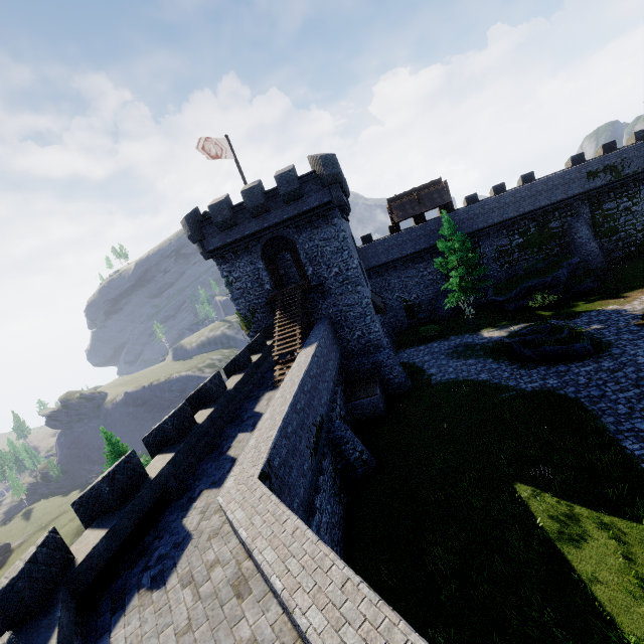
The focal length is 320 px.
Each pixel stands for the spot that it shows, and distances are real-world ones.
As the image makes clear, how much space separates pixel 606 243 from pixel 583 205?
4.59 m

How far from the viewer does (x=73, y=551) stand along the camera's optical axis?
25.8ft

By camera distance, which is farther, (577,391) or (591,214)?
(591,214)

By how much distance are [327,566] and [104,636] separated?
5408 mm

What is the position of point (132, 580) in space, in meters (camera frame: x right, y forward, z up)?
(-4.57, 7.75, -6.22)

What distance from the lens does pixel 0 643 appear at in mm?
4832

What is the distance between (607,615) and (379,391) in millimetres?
14081

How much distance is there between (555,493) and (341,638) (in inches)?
466

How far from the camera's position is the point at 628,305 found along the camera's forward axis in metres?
23.2

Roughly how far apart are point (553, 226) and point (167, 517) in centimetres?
3983

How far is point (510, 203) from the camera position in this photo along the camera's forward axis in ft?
106

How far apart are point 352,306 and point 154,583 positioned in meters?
18.6

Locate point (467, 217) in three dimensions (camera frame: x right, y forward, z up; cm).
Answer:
(1503, 3328, 1076)

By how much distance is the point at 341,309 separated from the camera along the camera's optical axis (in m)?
23.7

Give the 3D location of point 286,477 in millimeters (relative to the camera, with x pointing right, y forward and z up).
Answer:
(-1053, 9492, -4583)

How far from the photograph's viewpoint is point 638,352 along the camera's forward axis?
16.9 meters

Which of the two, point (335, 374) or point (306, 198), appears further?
point (306, 198)

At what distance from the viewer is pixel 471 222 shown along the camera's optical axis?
33.4 m

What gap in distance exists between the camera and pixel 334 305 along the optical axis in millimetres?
23641

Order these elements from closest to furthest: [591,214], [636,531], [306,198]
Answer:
1. [636,531]
2. [306,198]
3. [591,214]

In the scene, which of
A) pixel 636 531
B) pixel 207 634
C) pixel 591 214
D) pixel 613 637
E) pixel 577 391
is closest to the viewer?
pixel 207 634

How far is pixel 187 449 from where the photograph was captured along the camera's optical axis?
11648 millimetres

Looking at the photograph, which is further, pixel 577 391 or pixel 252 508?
pixel 577 391
